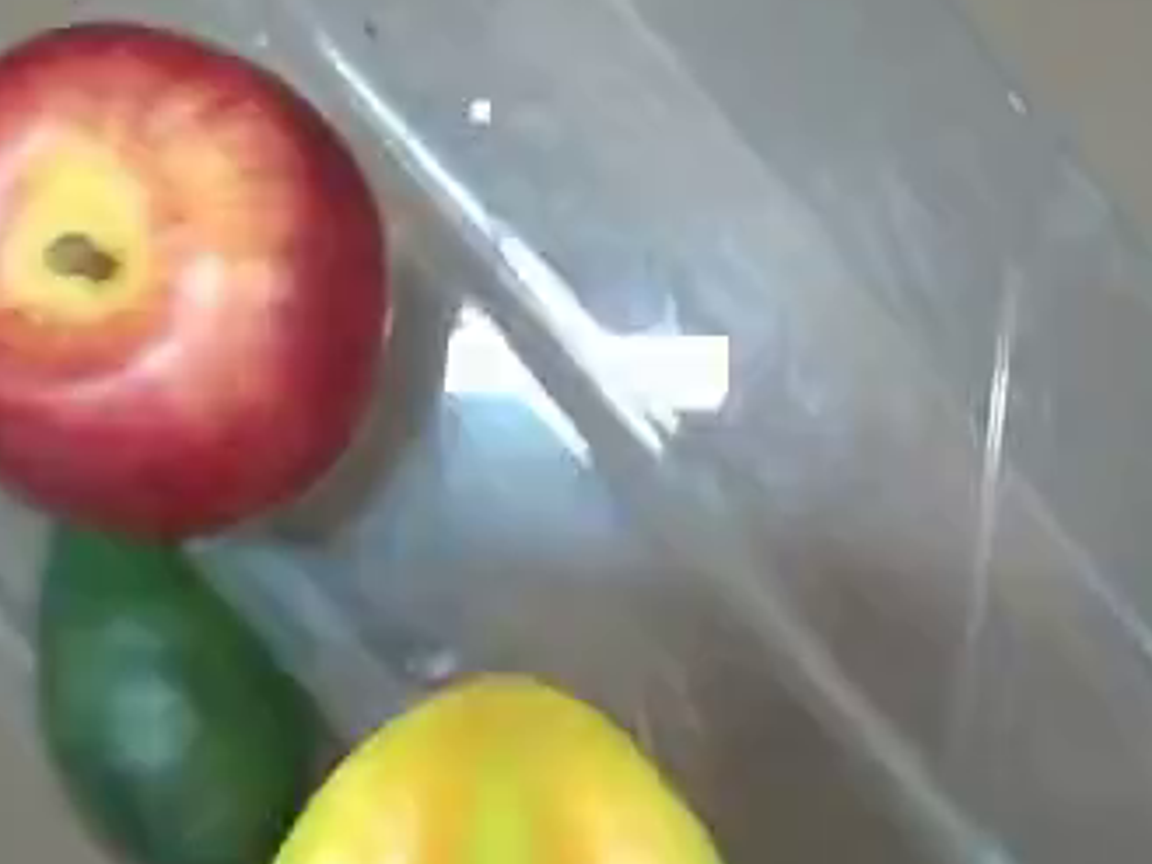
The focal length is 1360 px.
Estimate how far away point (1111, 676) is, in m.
0.349
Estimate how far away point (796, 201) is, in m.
0.338
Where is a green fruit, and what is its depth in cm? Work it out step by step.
Location: (180, 736)
Edges: (66, 787), (243, 623)
Size in the image = sqrt((243 - 66)^2 + (787 - 623)^2) = 241 px
True size ≈ 5.1 cm
Depth = focal length * true size / size in the image = 1360 * 5.1 / 241 = 28.8 cm
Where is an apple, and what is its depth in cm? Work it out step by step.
Location: (127, 239)
Edges: (53, 512), (208, 47)
Size in the image = sqrt((208 - 53)^2 + (512 - 47)^2) = 490 px
True size ≈ 7.3 cm
Depth = focal length * true size / size in the image = 1360 * 7.3 / 490 = 20.3 cm
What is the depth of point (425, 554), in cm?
35.4
